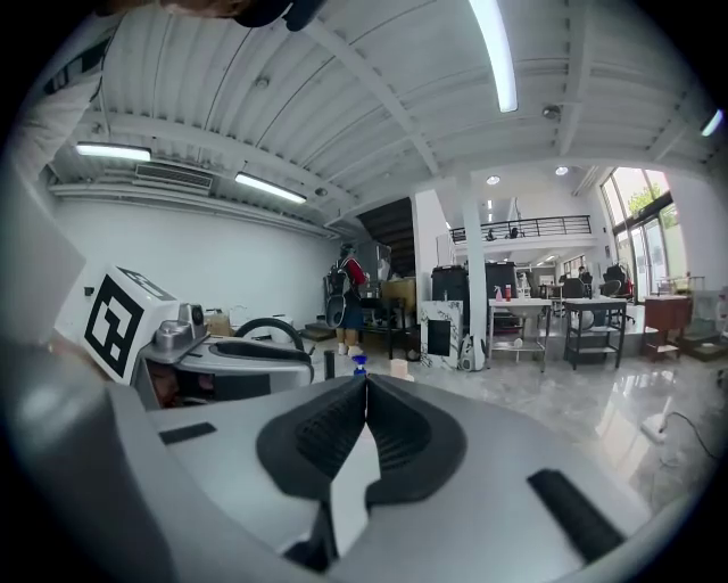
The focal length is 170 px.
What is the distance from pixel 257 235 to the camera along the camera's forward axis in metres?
3.370

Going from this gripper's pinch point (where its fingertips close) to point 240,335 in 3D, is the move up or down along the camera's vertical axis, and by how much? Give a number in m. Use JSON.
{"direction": "down", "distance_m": 0.062}

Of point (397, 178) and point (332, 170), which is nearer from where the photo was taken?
point (332, 170)

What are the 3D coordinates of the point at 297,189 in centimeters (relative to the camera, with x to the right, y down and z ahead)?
(-133.3, -195.7, 288.7)

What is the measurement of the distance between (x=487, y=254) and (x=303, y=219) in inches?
320.45

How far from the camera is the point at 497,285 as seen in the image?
2.089 meters

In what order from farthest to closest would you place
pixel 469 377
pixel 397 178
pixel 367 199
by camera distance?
pixel 367 199
pixel 397 178
pixel 469 377

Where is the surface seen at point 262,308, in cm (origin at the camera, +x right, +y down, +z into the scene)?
(-230.9, 35.8, 344.4)

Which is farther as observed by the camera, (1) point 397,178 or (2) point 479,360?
(1) point 397,178

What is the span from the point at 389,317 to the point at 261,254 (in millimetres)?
3115

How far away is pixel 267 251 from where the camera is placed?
3.569m

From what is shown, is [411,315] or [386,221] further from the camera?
[386,221]

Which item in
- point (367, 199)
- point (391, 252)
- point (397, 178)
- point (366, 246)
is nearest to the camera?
point (397, 178)

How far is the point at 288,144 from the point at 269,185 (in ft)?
2.206

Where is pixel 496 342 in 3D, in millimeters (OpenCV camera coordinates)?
(1783, 695, 2001)

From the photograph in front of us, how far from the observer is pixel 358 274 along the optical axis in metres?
2.476

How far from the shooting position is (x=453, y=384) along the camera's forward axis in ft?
5.126

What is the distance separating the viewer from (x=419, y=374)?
1892mm

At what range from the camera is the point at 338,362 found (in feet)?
7.982

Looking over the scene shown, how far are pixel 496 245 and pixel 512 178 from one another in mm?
2947

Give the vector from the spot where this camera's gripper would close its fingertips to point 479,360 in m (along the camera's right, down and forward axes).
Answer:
(1.327, 0.754, 1.634)

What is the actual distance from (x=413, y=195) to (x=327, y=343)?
10.834 ft

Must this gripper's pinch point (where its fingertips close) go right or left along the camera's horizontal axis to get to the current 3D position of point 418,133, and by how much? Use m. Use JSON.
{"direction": "right", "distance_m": 0.597}

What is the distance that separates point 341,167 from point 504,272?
2952 mm

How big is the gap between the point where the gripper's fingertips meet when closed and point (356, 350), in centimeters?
269.8

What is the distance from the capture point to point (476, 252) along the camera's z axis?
2.074 m

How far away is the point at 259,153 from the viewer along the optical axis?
5.855 ft
